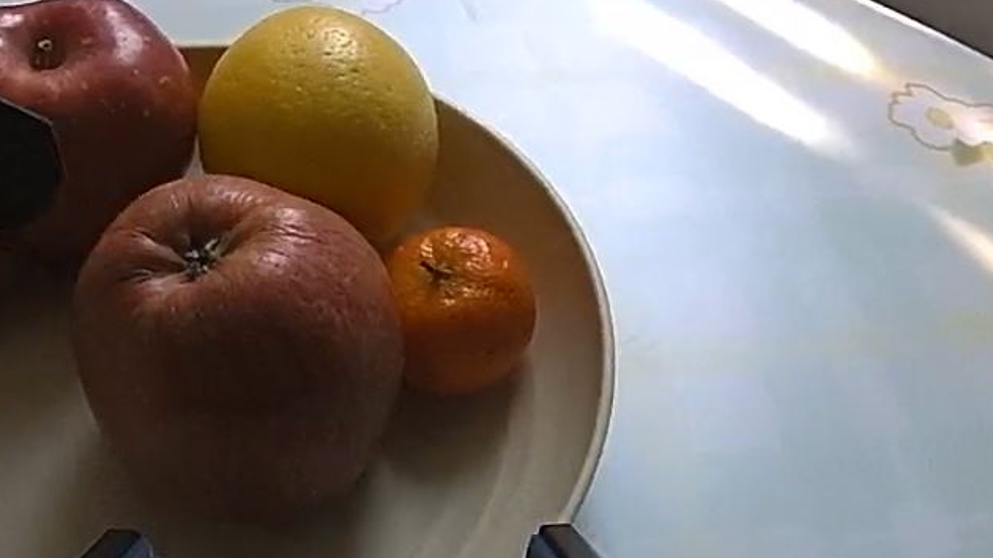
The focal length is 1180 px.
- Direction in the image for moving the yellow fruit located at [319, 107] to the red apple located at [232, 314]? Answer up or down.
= down
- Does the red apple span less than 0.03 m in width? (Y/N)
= N
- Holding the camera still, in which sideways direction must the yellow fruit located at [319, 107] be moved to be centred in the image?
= right
